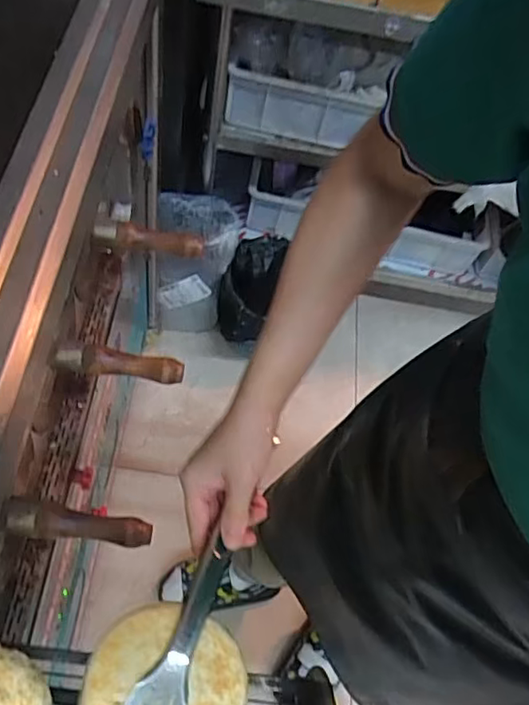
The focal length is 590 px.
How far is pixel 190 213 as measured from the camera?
4.331 ft

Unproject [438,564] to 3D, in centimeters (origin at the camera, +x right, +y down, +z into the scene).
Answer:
(15.2, 18.9, 52.2)

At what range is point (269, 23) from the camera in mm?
1089

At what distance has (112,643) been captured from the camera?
41.1cm

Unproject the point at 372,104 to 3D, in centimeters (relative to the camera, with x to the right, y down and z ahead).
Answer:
(20.4, -47.5, 120.4)

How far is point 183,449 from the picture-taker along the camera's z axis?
1380 millimetres

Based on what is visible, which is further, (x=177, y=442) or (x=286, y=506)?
(x=177, y=442)

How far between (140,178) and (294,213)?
2.079ft

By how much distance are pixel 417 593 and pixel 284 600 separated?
74.5 cm

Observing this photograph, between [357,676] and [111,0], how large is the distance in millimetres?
885

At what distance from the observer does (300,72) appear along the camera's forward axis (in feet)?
3.84

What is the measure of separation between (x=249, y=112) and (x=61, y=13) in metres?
0.60

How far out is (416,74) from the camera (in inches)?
14.01

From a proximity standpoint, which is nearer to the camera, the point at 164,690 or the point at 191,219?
the point at 164,690

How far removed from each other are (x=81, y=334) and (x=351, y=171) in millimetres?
514

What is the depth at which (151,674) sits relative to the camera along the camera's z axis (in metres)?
0.41

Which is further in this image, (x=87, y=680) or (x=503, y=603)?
(x=503, y=603)

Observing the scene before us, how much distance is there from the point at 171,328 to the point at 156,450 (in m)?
0.34

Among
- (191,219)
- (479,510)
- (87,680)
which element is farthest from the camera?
(191,219)

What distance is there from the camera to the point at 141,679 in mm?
401

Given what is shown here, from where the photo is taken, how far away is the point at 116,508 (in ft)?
4.24

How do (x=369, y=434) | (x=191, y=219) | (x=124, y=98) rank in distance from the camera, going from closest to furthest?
1. (x=369, y=434)
2. (x=124, y=98)
3. (x=191, y=219)

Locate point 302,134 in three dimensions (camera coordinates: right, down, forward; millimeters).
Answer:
(73, -439, 1248)
